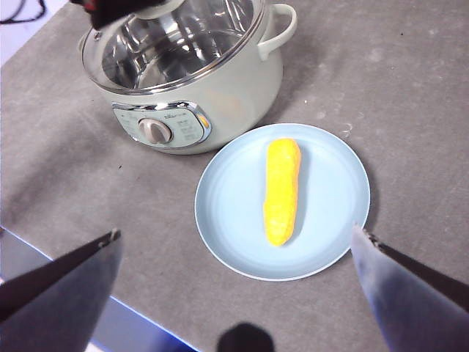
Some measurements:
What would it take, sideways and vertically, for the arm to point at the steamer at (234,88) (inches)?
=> left: 0.2, up: 1.1
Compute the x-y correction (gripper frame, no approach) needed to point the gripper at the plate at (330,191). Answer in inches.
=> right: 4.2, down: 3.3
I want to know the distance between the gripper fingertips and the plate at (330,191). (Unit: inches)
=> 10.7
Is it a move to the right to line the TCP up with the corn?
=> yes
